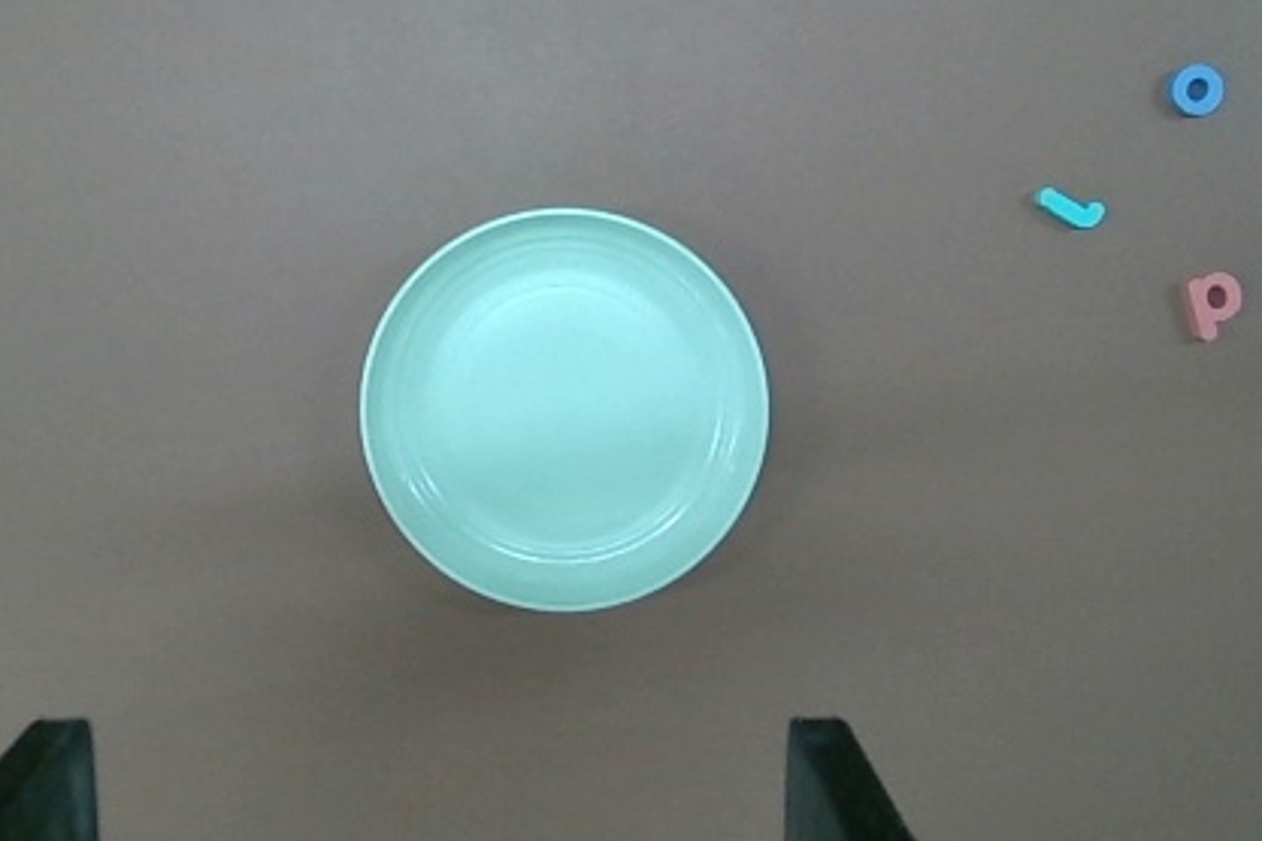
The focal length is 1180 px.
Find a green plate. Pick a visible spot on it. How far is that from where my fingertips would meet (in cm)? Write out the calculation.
Where the fingertips would meet: at (444, 744), depth ≈ 16.4 cm
Green plate: at (564, 394), depth ≈ 59.0 cm
Forward = object depth - fingertip depth = 59.0 - 16.4 = 42.6 cm
Right of the fingertips ≈ 3.4 cm
Down from the fingertips ≈ -1.5 cm
Straight-line distance = √(forward² + right² + down²) = √(42.6² + 3.4² + (-1.5)²) = 42.8 cm
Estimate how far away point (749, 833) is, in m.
0.609
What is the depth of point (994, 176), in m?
0.582
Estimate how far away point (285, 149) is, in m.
0.587
